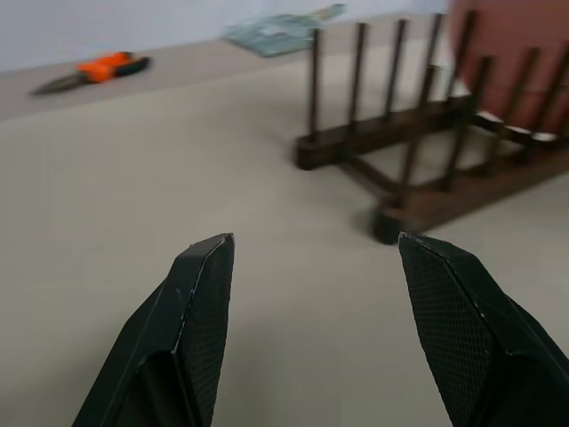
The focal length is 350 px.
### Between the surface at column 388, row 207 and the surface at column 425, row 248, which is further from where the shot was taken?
the surface at column 388, row 207

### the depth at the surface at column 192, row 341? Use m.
0.065m

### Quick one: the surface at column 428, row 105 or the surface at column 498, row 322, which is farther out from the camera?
the surface at column 428, row 105

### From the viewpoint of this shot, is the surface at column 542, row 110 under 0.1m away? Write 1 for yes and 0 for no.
0

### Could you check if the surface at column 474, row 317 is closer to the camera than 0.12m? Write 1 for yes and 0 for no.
1

